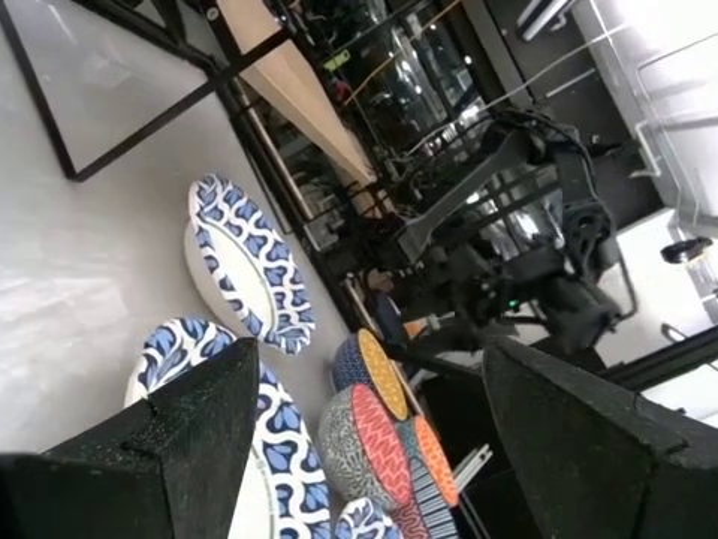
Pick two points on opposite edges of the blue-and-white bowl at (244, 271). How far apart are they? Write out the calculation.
Real size ≈ 16.3 cm
Edge pixels: (189, 196), (301, 346)
Apparent size = √((301 - 189)² + (346 - 196)²) = 187 px
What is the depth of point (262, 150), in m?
0.77
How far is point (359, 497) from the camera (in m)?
0.42
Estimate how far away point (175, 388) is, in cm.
7.8
